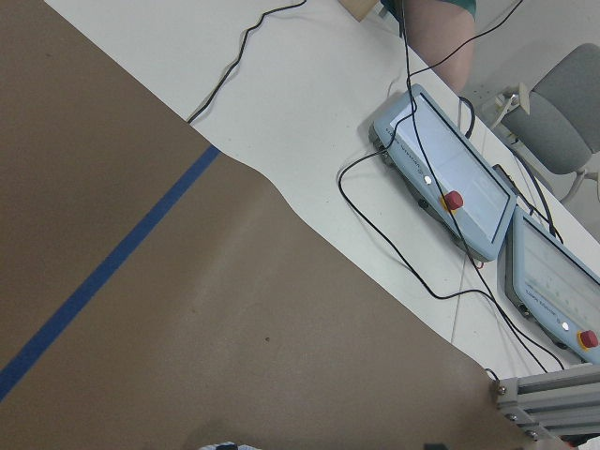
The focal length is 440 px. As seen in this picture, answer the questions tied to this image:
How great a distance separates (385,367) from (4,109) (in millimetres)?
347

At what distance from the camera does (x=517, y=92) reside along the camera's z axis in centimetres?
171.8

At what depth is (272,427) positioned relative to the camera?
0.297m

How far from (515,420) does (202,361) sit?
0.326 metres

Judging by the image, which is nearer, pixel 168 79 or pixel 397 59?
pixel 168 79

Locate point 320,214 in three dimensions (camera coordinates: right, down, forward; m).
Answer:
(0.026, -0.017, 0.566)

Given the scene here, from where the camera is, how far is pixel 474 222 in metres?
0.715

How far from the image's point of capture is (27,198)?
269 mm

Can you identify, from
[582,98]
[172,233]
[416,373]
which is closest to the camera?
[172,233]

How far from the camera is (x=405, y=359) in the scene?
396 mm

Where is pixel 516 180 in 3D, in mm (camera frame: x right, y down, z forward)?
(477, -104, 965)

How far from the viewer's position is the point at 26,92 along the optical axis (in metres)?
0.297

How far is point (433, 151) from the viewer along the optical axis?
736 mm

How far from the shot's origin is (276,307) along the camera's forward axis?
340mm

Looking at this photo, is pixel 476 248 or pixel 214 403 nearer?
pixel 214 403

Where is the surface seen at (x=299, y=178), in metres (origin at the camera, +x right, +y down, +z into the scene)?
(-0.001, -0.064, 0.573)

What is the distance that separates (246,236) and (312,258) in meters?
0.066

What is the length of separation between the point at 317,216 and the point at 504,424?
12.05 inches

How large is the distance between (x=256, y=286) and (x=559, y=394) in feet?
0.948

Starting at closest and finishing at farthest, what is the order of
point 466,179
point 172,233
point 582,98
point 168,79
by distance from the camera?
point 172,233 < point 168,79 < point 466,179 < point 582,98

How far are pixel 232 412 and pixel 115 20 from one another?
45.8 centimetres

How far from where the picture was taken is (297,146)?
59.7 centimetres

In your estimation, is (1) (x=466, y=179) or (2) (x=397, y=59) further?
(2) (x=397, y=59)
